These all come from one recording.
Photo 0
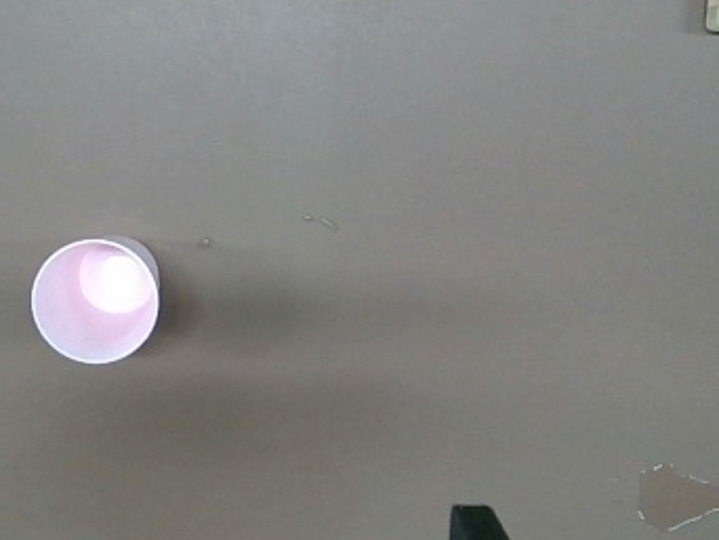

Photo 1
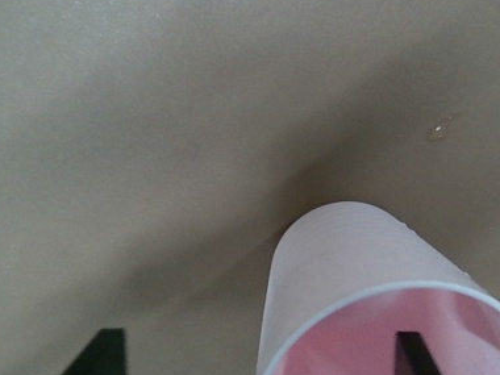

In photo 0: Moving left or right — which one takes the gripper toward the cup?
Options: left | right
left
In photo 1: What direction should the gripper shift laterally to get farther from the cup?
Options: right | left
left
